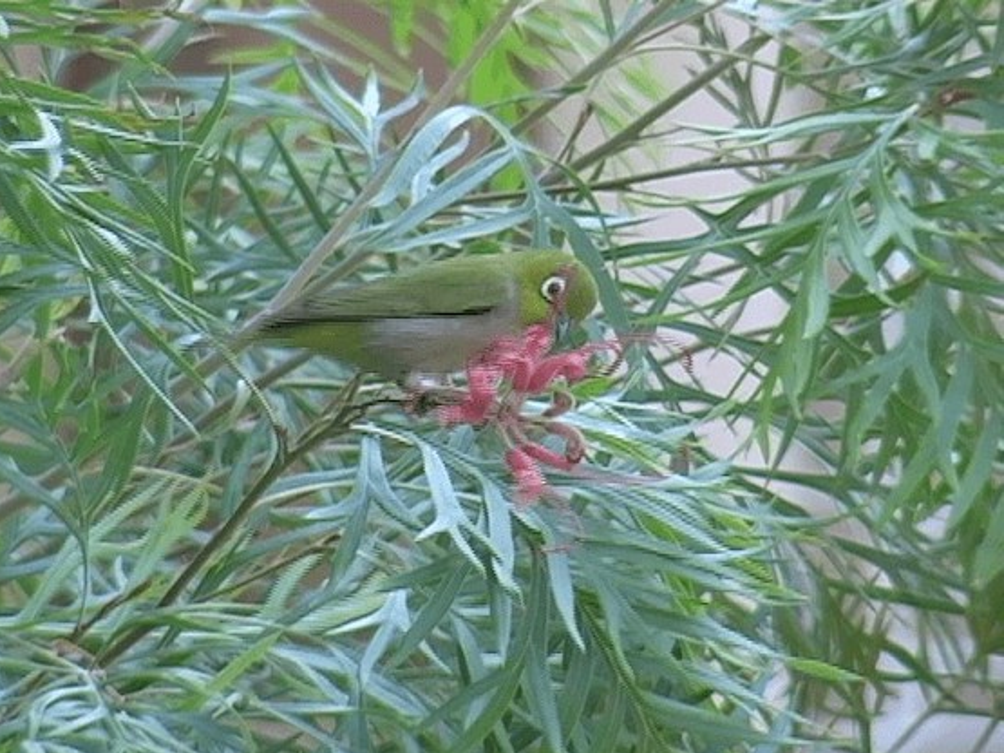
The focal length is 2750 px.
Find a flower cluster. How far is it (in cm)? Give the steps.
Position in the image: (514, 390)
Edge pixels: (520, 502), (536, 324)
Span in the image = sqrt((536 - 520)**2 + (502 - 324)**2) = 179 px
Real span ~ 4.6 cm
Depth = focal length * real span / span in the image = 2750 * 4.6 / 179 = 70.7 cm
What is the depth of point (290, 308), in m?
0.826
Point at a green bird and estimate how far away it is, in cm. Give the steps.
Position in the image: (438, 312)
Edge pixels: (257, 337), (594, 283)
Span in the image = sqrt((594 - 257)**2 + (337 - 283)**2) = 341 px
Real span ~ 10.3 cm
Depth = focal length * real span / span in the image = 2750 * 10.3 / 341 = 83.1 cm
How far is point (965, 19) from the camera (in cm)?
90.1
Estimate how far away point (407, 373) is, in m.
0.831
